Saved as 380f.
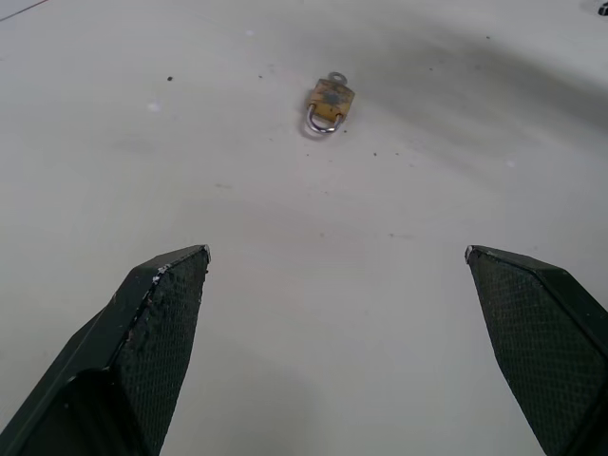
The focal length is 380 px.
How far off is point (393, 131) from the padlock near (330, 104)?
Close to 4.2 cm.
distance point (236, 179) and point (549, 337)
approx 14.3 cm
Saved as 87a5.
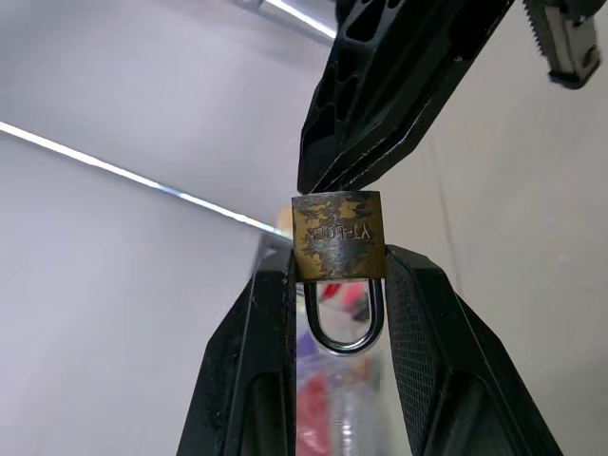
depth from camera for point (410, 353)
Somewhere near 7.3 cm.
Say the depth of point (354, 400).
I'd say 35.4 cm.
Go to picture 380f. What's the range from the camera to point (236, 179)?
Looks like 18.1 cm.
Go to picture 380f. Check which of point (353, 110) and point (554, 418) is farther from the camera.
Point (353, 110) lies farther out.
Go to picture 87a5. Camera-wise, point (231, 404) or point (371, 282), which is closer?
It's point (231, 404).
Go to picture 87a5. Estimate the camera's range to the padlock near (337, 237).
I'd estimate 10.1 cm.
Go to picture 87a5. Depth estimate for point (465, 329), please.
Maybe 6.4 cm.
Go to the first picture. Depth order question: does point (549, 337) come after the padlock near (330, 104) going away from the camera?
No.
